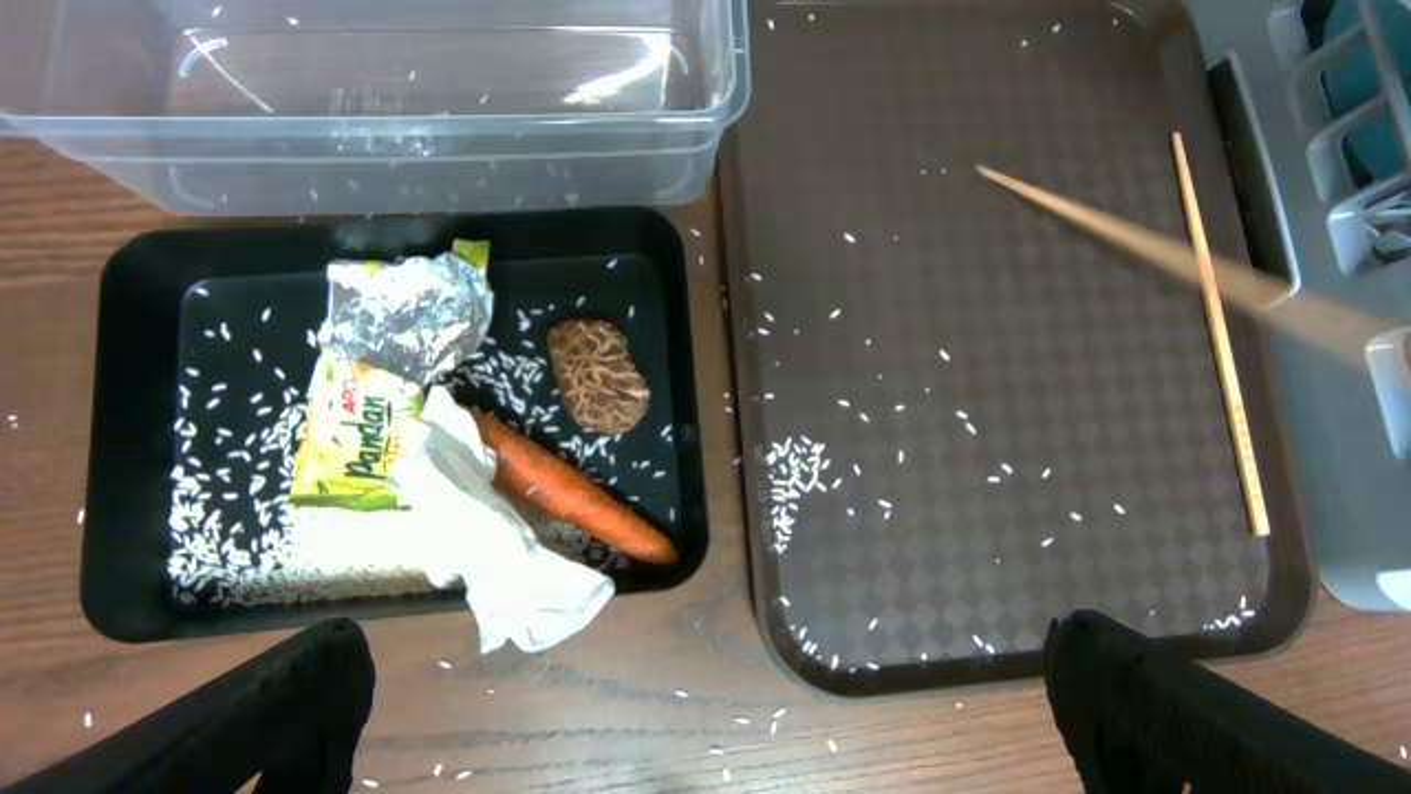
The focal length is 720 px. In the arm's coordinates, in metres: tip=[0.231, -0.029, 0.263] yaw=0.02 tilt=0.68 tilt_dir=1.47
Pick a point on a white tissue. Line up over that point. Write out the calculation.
White tissue: pixel (536, 594)
Spot straight below the gripper: (657, 582)
Error right in the image ≈ -0.051 m
Error up in the image ≈ -0.003 m
Image right, in the arm's axes = (cos(yaw), sin(yaw)) = (cos(0.02), sin(0.02)) = (1.000, 0.020)
Image up, in the arm's axes = (-sin(yaw), cos(yaw)) = (-0.020, 1.000)
Move = error right × image right + error up × image up = -0.051 × (1.000, 0.020) + (-0.003) × (-0.020, 1.000) = (-0.051, -0.004) m
Goal = tip + move = (0.231, -0.029) + (-0.051, -0.004) = (0.180, -0.033) m
Length of the move = √((-0.051)² + (-0.004)²) = 0.051 m
Lined up before the move (within 0.02 m)? 0.051 ≥ 0.02, so no
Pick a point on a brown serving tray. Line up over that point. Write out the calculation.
Brown serving tray: pixel (938, 316)
Spot straight below the gripper: (657, 582)
Error right in the image ≈ 0.152 m
Error up in the image ≈ 0.143 m
Image right, in the arm's axes = (cos(yaw), sin(yaw)) = (cos(0.02), sin(0.02)) = (1.000, 0.020)
Image up, in the arm's axes = (-sin(yaw), cos(yaw)) = (-0.020, 1.000)
Move = error right × image right + error up × image up = 0.152 × (1.000, 0.020) + 0.143 × (-0.020, 1.000) = (0.149, 0.146) m
Goal = tip + move = (0.231, -0.029) + (0.149, 0.146) = (0.380, 0.117) m
Length of the move = √(0.149² + 0.146²) = 0.209 m
Lined up before the move (within 0.02 m)? 0.209 ≥ 0.02, so no
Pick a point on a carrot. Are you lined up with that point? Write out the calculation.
Carrot: pixel (536, 477)
Spot straight below the gripper: (657, 582)
Error right in the image ≈ -0.058 m
Error up in the image ≈ 0.048 m
Image right, in the arm's axes = (cos(yaw), sin(yaw)) = (cos(0.02), sin(0.02)) = (1.000, 0.020)
Image up, in the arm's axes = (-sin(yaw), cos(yaw)) = (-0.020, 1.000)
Move = error right × image right + error up × image up = -0.058 × (1.000, 0.020) + 0.048 × (-0.020, 1.000) = (-0.059, 0.047) m
Goal = tip + move = (0.231, -0.029) + (-0.059, 0.047) = (0.172, 0.018) m
Length of the move = √((-0.059)² + 0.047²) = 0.075 m
Lined up (within 0.02 m)? 0.075 ≥ 0.02, so no
